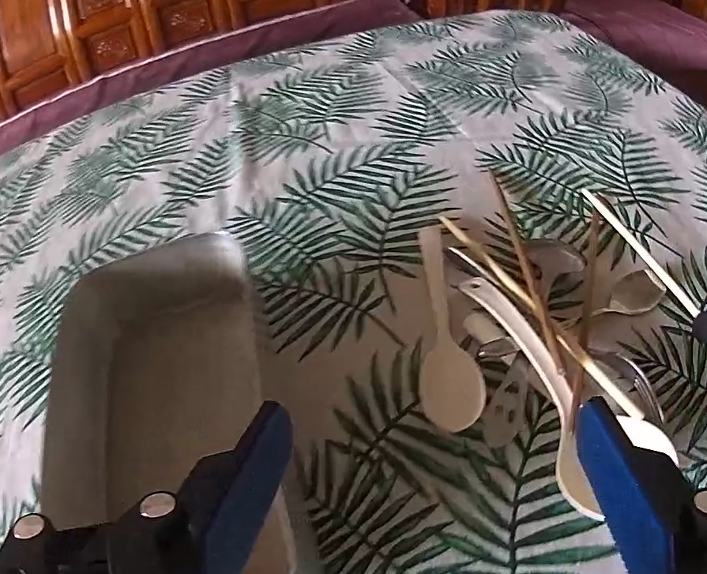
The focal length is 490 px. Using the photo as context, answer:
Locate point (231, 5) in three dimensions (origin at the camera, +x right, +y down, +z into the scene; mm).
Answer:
(-341, -710, 1071)

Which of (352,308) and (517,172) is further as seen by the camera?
(517,172)

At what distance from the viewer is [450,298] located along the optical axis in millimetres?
290

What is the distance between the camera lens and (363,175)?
38.6 cm

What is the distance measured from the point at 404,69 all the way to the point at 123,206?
1.112ft

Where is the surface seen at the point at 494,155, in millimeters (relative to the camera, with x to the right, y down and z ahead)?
(116, -110, 383)

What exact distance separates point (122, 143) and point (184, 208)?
198 millimetres

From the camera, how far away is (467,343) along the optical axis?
26.7 cm

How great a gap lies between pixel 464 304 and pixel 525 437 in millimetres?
92

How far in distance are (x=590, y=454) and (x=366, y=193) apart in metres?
0.291

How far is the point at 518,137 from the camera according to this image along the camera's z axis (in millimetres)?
398

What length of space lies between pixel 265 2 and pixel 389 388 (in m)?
1.169

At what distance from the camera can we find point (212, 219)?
37.5cm

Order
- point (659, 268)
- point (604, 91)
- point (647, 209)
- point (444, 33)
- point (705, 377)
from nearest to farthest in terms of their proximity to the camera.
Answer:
point (705, 377) → point (659, 268) → point (647, 209) → point (604, 91) → point (444, 33)

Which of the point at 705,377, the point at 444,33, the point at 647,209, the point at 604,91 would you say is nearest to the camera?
the point at 705,377

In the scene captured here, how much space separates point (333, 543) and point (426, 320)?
0.137m

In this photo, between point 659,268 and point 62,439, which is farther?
point 659,268

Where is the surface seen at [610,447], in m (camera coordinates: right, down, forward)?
(0.056, 0.036, 0.093)

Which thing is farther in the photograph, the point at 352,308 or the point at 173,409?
the point at 352,308

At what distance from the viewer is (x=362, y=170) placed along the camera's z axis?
0.391 metres

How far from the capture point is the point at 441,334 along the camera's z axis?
0.269 meters

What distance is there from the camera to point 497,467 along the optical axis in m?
0.215

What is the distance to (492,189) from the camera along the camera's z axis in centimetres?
35.4
